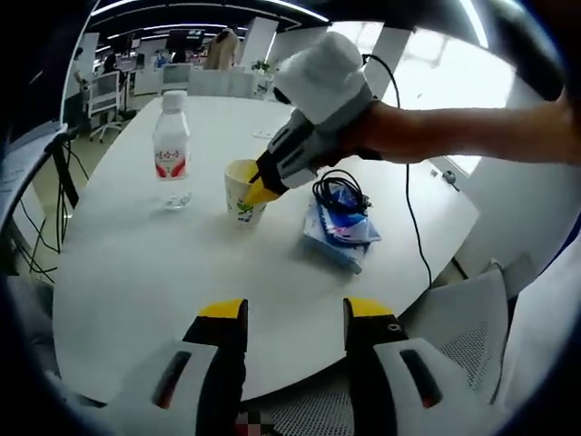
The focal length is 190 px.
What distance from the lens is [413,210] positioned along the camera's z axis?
52.8cm

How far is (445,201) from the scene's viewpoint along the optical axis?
0.78 metres

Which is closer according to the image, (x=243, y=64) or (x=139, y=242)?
(x=139, y=242)

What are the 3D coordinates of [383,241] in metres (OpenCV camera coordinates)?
(0.178, 0.051, 0.362)

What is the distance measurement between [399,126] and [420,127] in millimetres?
19

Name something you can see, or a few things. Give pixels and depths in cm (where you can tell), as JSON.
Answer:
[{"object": "paper cup", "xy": [241, 201], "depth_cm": 23.2}, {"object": "coiled black cable", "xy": [340, 192]}, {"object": "clear water bottle", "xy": [171, 143]}, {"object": "round white table", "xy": [135, 272]}, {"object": "blue packet", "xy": [340, 234], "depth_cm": 30.0}, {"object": "mesh office chair", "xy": [471, 336]}]

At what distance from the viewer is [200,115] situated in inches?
22.60

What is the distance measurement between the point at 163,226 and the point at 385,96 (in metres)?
3.28

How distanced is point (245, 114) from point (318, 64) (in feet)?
2.31

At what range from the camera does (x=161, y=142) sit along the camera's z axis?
17.7 centimetres

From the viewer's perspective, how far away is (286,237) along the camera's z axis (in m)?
0.29

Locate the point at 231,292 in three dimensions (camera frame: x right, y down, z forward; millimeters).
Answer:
(-76, 89, 204)

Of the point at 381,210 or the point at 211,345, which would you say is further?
the point at 381,210

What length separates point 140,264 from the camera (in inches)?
6.97

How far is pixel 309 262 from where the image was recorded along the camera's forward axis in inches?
10.66

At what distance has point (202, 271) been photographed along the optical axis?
209 mm

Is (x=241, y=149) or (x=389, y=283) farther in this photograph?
(x=241, y=149)

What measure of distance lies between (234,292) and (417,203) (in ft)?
2.09
